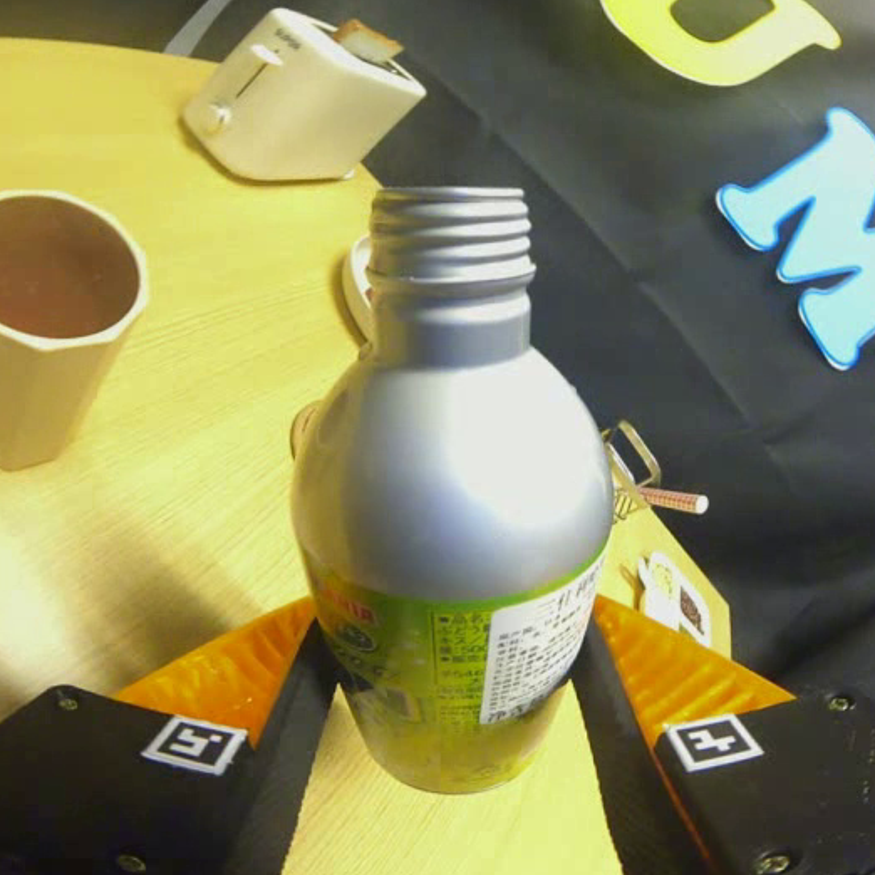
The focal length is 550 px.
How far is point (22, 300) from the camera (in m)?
0.200
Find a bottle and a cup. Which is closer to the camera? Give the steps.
Bottle: at (448, 497), depth ≈ 8.2 cm
Cup: at (39, 321), depth ≈ 21.3 cm
Comparison: 8.2 < 21.3
Closer: bottle
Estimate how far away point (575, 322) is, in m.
0.764
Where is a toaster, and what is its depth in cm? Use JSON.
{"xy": [297, 98], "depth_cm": 40.8}
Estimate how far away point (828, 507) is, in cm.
70.0
